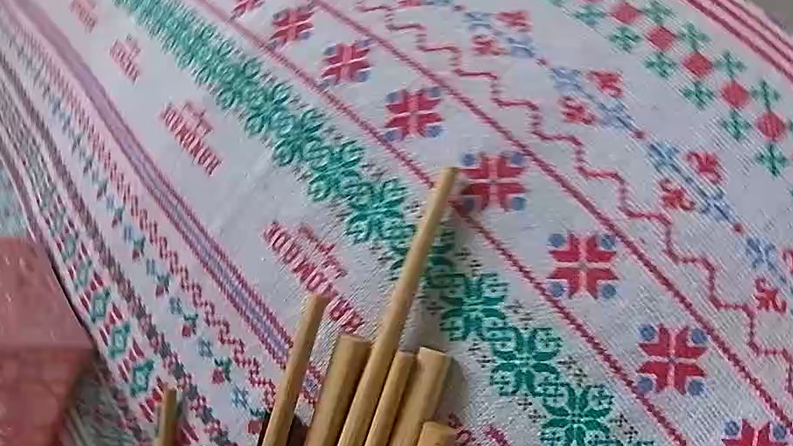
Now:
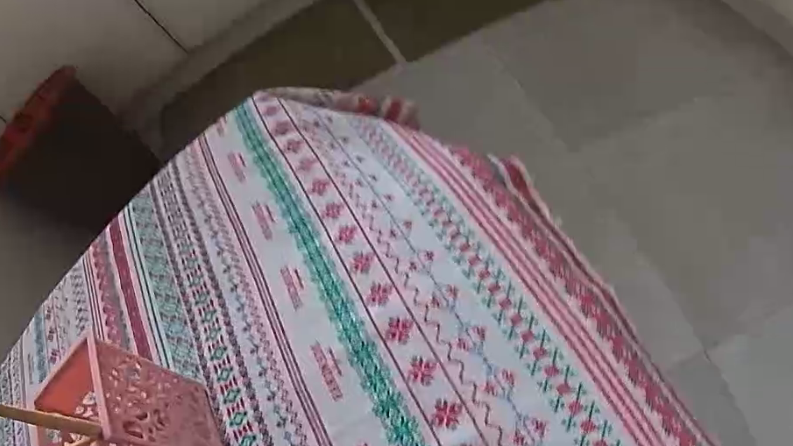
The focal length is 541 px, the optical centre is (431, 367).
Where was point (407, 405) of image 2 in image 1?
[334, 125]
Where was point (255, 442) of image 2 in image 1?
[109, 299]
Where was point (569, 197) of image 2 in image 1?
out of view
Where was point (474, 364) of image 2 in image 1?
[438, 19]
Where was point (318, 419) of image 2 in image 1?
[190, 217]
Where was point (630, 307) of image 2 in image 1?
hidden
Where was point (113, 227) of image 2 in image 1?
out of view
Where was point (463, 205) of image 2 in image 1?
out of view
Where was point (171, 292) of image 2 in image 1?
out of view
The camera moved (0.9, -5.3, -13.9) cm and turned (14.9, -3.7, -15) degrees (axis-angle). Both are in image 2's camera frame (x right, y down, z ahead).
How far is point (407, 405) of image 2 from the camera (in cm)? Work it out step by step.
Same point in image 1: (334, 125)
Lens distortion: too large to triangulate
Depth ~ 28.9 cm
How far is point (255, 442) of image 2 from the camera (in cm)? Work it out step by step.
Same point in image 1: (109, 299)
Lens distortion: too large to triangulate
Depth ~ 31.8 cm
